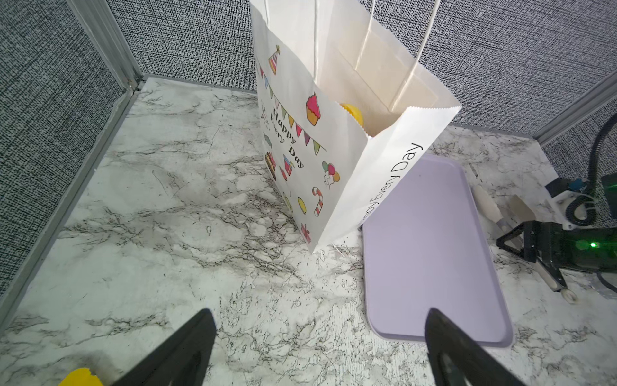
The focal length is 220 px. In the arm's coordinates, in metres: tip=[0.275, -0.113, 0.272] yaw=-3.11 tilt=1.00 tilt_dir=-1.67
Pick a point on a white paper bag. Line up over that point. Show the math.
White paper bag: pixel (337, 165)
Where the gripper would land: (280, 329)
Error right in the image ≈ 0.030 m
Error up in the image ≈ 0.118 m
Image right, in the arm's axes = (cos(yaw), sin(yaw)) = (cos(-3.11), sin(-3.11)) = (-1.000, -0.032)
Image up, in the arm's axes = (-sin(yaw), cos(yaw)) = (0.032, -1.000)
Move = error right · image right + error up · image up = 0.030 · (-1.000, -0.032) + 0.118 · (0.032, -1.000) = (-0.026, -0.119) m
Target = tip + move = (0.275, -0.113) + (-0.026, -0.119) = (0.249, -0.232) m
Length of the move = √((-0.026)² + (-0.119)²) = 0.122 m
Lined up to begin with (within 0.02 m)? 0.122 ≥ 0.02, so no
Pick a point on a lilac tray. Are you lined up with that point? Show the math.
Lilac tray: pixel (429, 267)
Where the gripper would land: (280, 329)
Error right in the image ≈ 0.272 m
Error up in the image ≈ 0.092 m
Image right, in the arm's axes = (cos(yaw), sin(yaw)) = (cos(-3.11), sin(-3.11)) = (-1.000, -0.032)
Image up, in the arm's axes = (-sin(yaw), cos(yaw)) = (0.032, -1.000)
Move = error right · image right + error up · image up = 0.272 · (-1.000, -0.032) + 0.092 · (0.032, -1.000) = (-0.269, -0.101) m
Target = tip + move = (0.275, -0.113) + (-0.269, -0.101) = (0.006, -0.214) m
Length of the move = √((-0.269)² + (-0.101)²) = 0.287 m
Lined up (within 0.02 m)? 0.287 ≥ 0.02, so no
